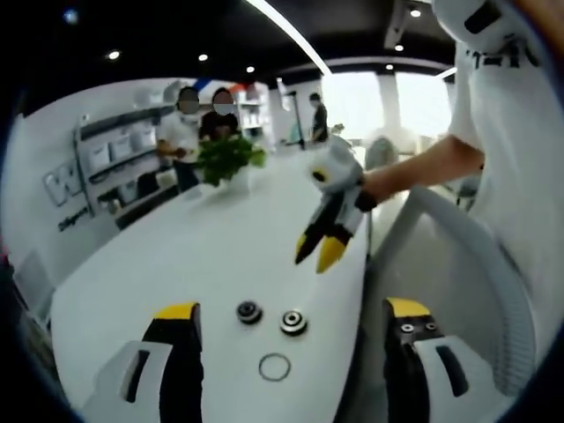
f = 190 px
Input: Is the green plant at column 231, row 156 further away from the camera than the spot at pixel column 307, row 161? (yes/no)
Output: no
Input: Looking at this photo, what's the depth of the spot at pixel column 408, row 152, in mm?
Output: approximately 4112 millimetres
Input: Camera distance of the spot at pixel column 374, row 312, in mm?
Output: approximately 255 millimetres
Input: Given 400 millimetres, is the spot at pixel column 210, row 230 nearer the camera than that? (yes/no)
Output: no
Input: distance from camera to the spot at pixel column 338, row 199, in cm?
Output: approximately 29.7 centimetres
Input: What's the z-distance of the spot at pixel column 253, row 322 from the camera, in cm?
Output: approximately 26.8 centimetres
